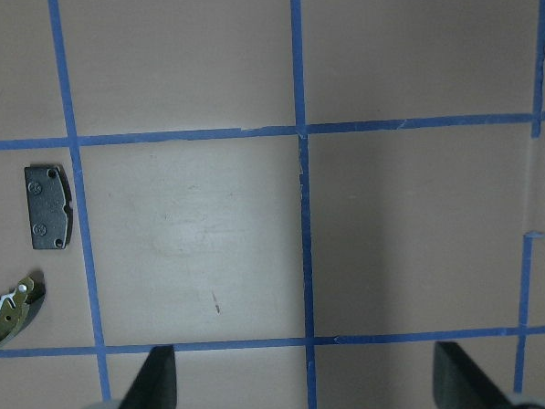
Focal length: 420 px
the depth at pixel (490,318)? Tell me briefly.
Answer: 480 mm.
the depth at pixel (291,382)? Tell me briefly.
Answer: 495 mm.
the depth at pixel (539,23)? Tell me briefly.
Answer: 419 mm.
the depth at pixel (516,372)? Tell me briefly.
Answer: 493 mm.
the depth at pixel (525,119)? Tell me briefly.
Answer: 437 mm.
the depth at pixel (287,12)? Tell me briefly.
Answer: 418 mm.
Could you estimate how far pixel (466,282) is from the camera? Tell me briefly.
Answer: It's roughly 471 mm from the lens.
